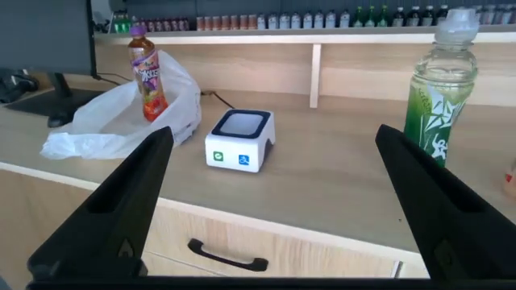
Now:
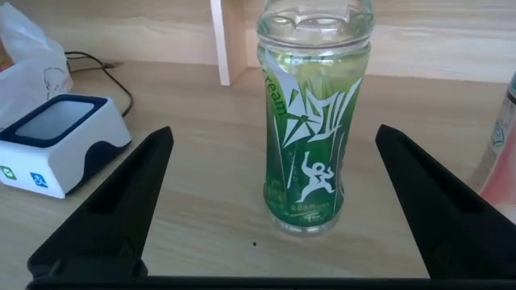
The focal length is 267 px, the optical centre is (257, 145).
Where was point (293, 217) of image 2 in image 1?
hidden
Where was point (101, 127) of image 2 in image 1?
[268, 130]
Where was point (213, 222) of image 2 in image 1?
[360, 182]
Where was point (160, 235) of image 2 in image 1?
[332, 188]
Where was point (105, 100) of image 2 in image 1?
[268, 113]
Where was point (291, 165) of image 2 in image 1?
[426, 141]
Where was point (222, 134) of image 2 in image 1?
[332, 138]
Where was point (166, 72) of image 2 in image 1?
[257, 98]
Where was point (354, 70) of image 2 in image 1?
[467, 92]
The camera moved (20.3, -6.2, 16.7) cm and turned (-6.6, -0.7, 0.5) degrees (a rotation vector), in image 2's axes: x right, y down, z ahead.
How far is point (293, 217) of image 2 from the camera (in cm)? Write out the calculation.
In image 1: hidden, so can't triangulate
Estimated depth: about 21.0 cm
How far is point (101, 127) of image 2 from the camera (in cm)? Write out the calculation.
In image 1: (268, 130)
Lens distortion: small
Without the rotation = (268, 130) rotated by (6.6, 0.7, -0.5) degrees = (271, 99)
Parallax in x = 271 - 101 = 170 px
Pixels from centre = 271 - 257 = 14 px
Depth = (focal length * move right - pixels from centre * move ahead) / parallax = (267 * 20.3 - 14 * 16.7) / 170 = (5420.1 - 233.8) / 170 = 5186.3 / 170 = 30.5 cm
